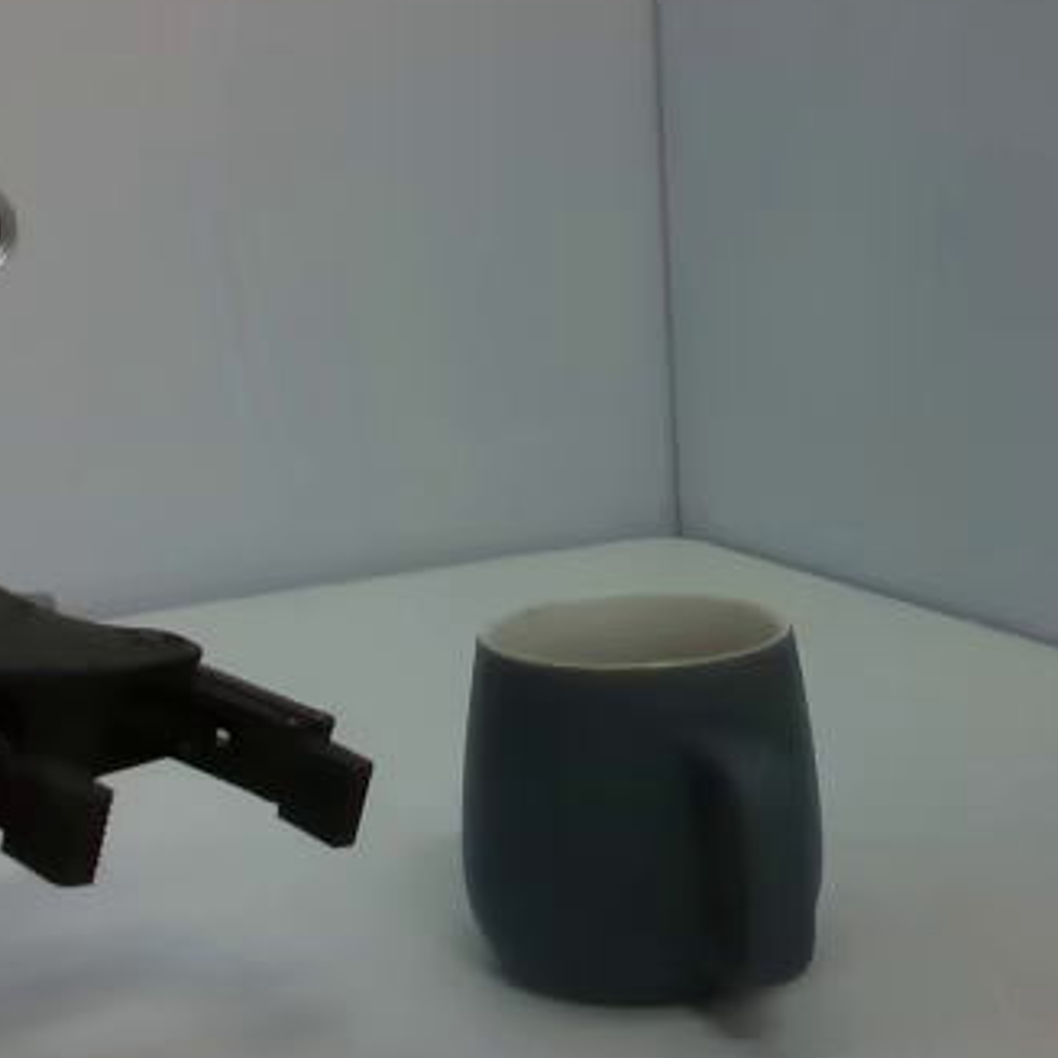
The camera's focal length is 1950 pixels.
For my lab report, what is the width of the cup?
Answer:
0.089 m
Estimate the camera's range to the cup.
Answer:
0.461 m
